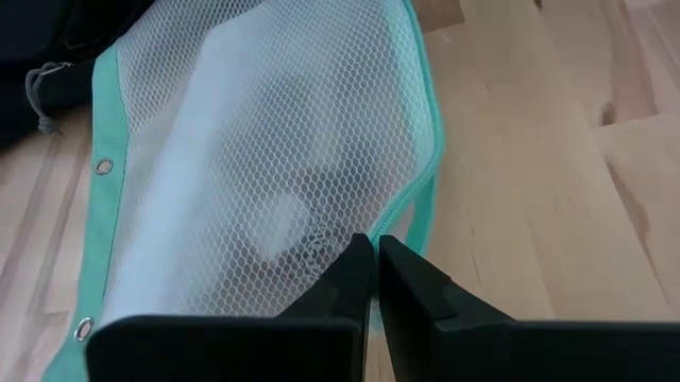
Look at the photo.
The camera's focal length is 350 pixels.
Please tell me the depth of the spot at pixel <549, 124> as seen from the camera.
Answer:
19.6cm
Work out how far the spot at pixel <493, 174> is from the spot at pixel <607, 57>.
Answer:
9.9cm
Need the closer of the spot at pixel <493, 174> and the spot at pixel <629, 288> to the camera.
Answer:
the spot at pixel <629, 288>
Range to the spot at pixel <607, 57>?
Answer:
20.1cm
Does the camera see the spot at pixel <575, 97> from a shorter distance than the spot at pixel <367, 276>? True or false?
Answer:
false
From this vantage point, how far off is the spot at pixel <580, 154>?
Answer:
18.4cm
